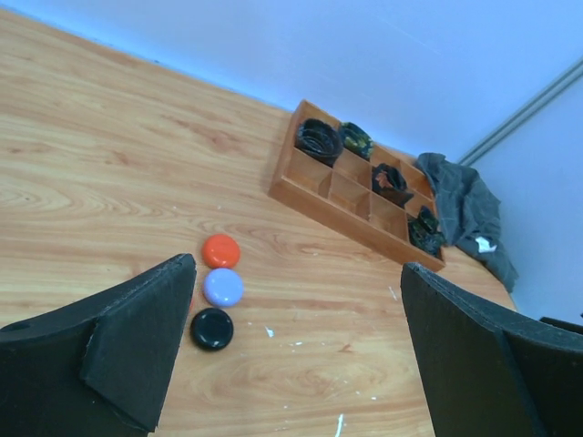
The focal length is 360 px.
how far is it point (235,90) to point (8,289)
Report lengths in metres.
~0.546 meters

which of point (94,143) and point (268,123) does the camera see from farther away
point (268,123)

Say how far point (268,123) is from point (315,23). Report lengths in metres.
~0.200 meters

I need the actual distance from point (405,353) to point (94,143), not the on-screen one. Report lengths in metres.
~0.539 meters

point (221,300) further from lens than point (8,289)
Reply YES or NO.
YES

